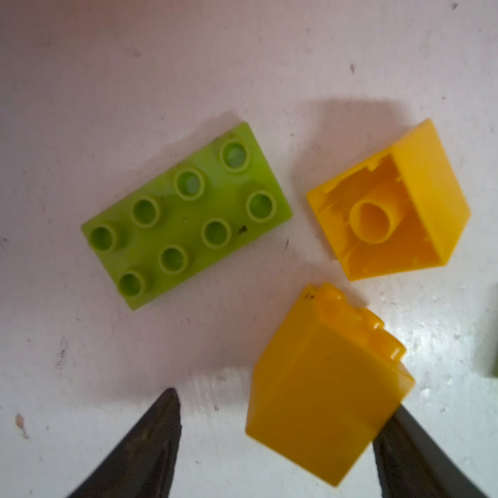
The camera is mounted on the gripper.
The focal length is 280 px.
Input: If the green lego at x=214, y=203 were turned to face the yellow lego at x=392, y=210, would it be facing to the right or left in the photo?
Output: right
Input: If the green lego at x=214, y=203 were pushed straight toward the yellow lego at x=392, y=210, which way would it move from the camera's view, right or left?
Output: right
